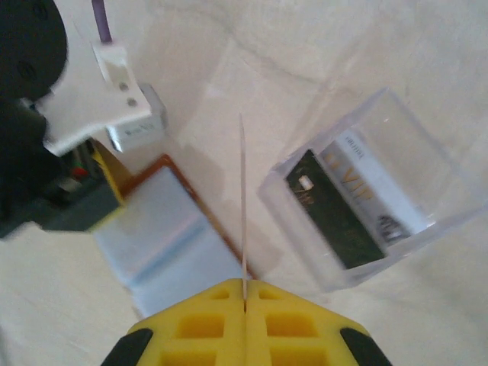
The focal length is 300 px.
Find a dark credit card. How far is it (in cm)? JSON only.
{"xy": [317, 194], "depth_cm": 23.4}
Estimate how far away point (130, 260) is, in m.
0.269
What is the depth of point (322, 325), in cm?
6.4
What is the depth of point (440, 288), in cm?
23.5
